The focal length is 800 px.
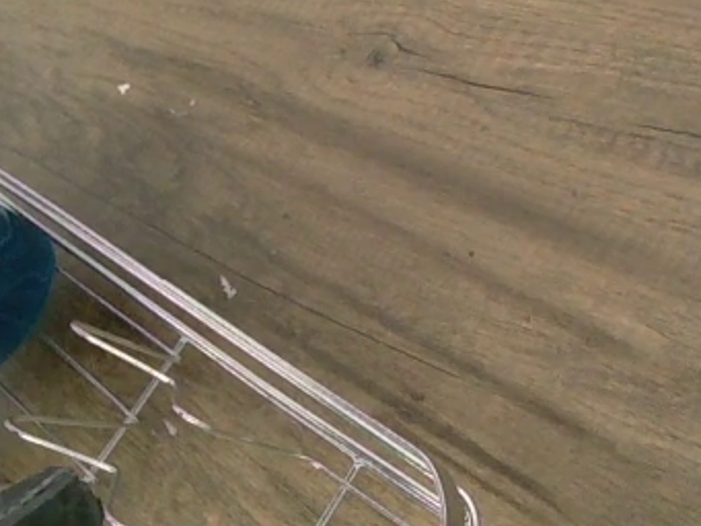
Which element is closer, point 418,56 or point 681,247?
point 681,247

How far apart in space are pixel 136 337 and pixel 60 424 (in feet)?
0.181

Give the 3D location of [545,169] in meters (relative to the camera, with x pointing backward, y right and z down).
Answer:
(-0.352, 0.088, -0.042)

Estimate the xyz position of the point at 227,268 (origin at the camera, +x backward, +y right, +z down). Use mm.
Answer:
(-413, -61, 2)

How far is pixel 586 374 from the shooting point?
303 mm

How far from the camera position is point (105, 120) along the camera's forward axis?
1.685 feet

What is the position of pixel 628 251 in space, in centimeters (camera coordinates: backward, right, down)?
(-31.6, 11.3, -0.4)

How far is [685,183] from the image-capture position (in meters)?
0.317

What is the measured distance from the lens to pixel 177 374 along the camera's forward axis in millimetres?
398

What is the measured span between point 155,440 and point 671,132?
0.272 metres

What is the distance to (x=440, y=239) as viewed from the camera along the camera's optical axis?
14.23 inches

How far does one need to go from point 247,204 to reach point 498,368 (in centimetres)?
17.0

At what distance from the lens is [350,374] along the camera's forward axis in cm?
35.3

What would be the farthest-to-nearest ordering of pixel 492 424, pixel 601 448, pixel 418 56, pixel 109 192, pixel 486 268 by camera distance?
1. pixel 109 192
2. pixel 418 56
3. pixel 486 268
4. pixel 492 424
5. pixel 601 448

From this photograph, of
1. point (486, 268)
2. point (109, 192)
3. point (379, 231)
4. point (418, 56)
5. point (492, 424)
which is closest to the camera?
point (492, 424)

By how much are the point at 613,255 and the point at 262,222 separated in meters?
0.181

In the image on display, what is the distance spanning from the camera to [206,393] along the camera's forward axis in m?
0.385

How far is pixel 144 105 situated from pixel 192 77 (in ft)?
0.114

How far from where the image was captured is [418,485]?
31.1 centimetres

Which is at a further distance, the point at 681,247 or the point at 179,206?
the point at 179,206

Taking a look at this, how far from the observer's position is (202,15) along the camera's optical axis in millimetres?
518

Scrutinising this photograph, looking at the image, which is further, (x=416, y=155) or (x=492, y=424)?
(x=416, y=155)

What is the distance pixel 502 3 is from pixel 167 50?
22.2 cm
